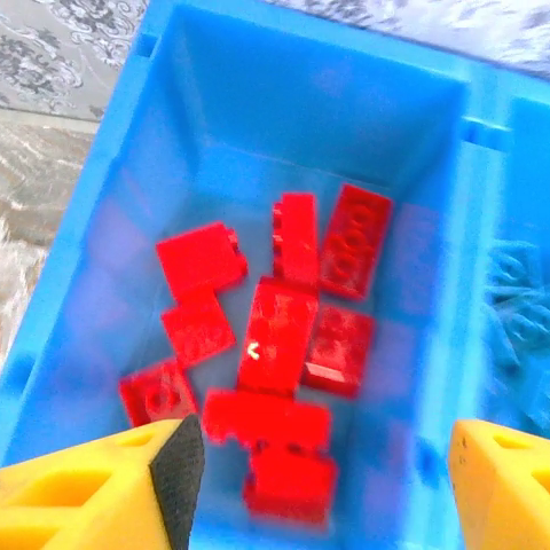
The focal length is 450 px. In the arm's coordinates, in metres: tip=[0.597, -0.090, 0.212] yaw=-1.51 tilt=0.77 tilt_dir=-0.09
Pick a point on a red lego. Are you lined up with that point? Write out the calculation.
Red lego: at (360, 218)
Spot straight below the gripper: (281, 431)
Error right in the picture ≈ 0.044 m
Error up in the picture ≈ 0.122 m
Picture right, in the arm's axes = (cos(yaw), sin(yaw)) = (cos(-1.51), sin(-1.51)) = (0.061, -0.998)
Picture up, in the arm's axes = (-sin(yaw), cos(yaw)) = (0.998, 0.061)
Move = error right × picture right + error up × picture up = 0.044 × (0.061, -0.998) + 0.122 × (0.998, 0.061) = (0.124, -0.036) m
New position = tip + move = (0.597, -0.090) + (0.124, -0.036) = (0.721, -0.126) m
Distance to move = √(0.124² + (-0.036)²) = 0.129 m
Lined up (within 0.02 m)? 0.129 ≥ 0.02, so no
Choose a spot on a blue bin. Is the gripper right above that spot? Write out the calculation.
Blue bin: at (248, 102)
Spot straight below the gripper: (281, 431)
Error right in the picture ≈ -0.025 m
Error up in the picture ≈ 0.166 m
Picture right, in the arm's axes = (cos(yaw), sin(yaw)) = (cos(-1.51), sin(-1.51)) = (0.061, -0.998)
Picture up, in the arm's axes = (-sin(yaw), cos(yaw)) = (0.998, 0.061)
Move = error right × picture right + error up × picture up = -0.025 × (0.061, -0.998) + 0.166 × (0.998, 0.061) = (0.164, 0.035) m
New position = tip + move = (0.597, -0.090) + (0.164, 0.035) = (0.761, -0.055) m
Distance to move = √(0.164² + 0.035²) = 0.168 m
Lined up (within 0.02 m)? 0.168 ≥ 0.02, so no
